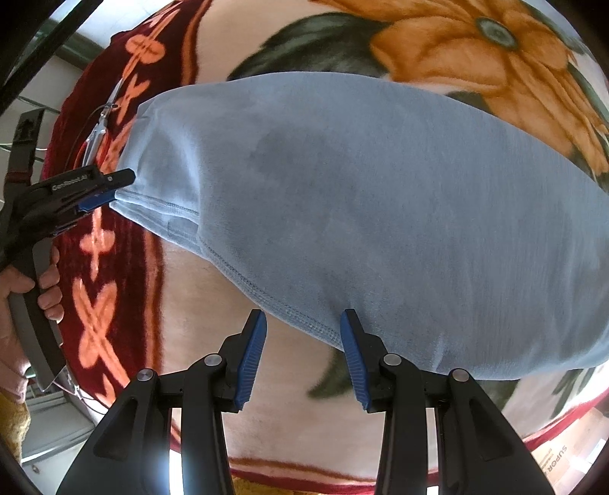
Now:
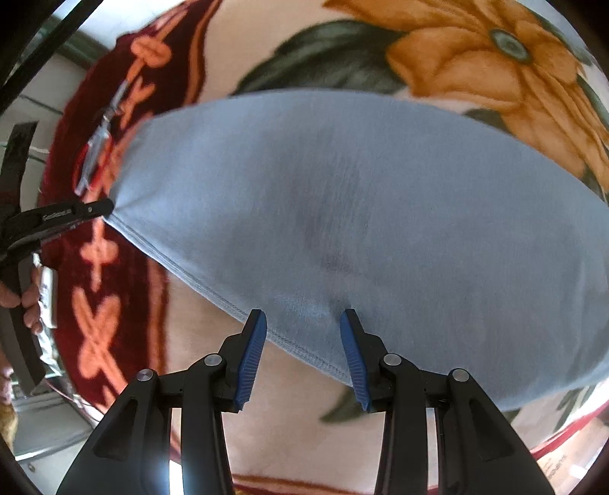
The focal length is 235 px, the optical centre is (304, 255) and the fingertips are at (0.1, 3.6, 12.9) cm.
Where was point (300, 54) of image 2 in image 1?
[287, 46]
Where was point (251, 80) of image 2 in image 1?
[241, 72]
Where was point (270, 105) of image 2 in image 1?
[265, 83]
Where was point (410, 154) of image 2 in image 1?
[398, 131]
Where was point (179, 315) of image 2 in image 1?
[174, 295]
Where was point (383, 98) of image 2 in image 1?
[371, 78]
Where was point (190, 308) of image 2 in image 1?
[185, 287]
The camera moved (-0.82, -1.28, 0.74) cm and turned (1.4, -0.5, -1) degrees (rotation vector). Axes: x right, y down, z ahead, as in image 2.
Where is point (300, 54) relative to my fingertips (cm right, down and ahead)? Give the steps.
Same point in image 1: (287, 46)
Lens distortion: too large to triangulate
Depth by eye ≈ 17.8 cm
Right of the camera ≈ -0.5 cm
Down from the camera ≈ -21.1 cm
Offset = (right, down, depth) - fingertips = (-0.5, -21.1, 17.8) - (0.1, 3.6, 12.9) = (-0.6, -24.7, 4.9) cm
Is that point where the fingertips would close? no
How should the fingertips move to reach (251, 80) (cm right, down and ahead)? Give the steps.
Same point in image 1: (241, 72)
Lens distortion: too large to triangulate
Depth by eye ≈ 18.6 cm
Right of the camera ≈ -5.4 cm
Down from the camera ≈ -18.0 cm
Offset = (right, down, depth) - fingertips = (-5.4, -18.0, 18.6) - (0.1, 3.6, 12.9) = (-5.5, -21.6, 5.7) cm
Is that point where the fingertips would close? no
